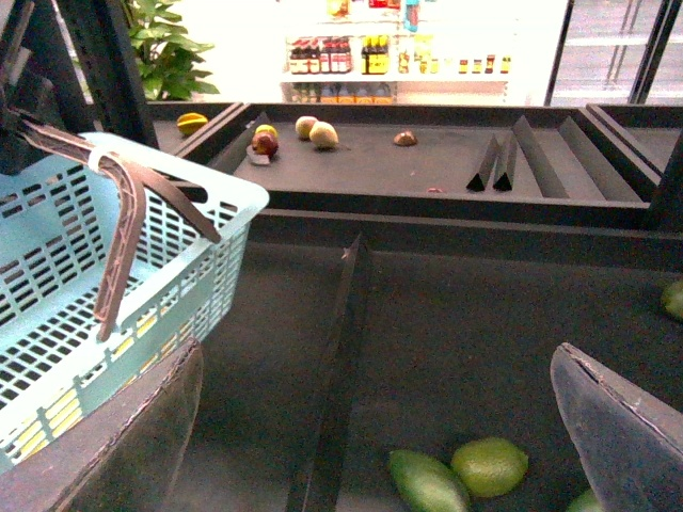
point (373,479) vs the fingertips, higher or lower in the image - lower
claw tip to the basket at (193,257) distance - 311 millimetres
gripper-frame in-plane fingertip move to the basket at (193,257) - left: 140 millimetres / down: 116 millimetres
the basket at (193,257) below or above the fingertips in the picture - above
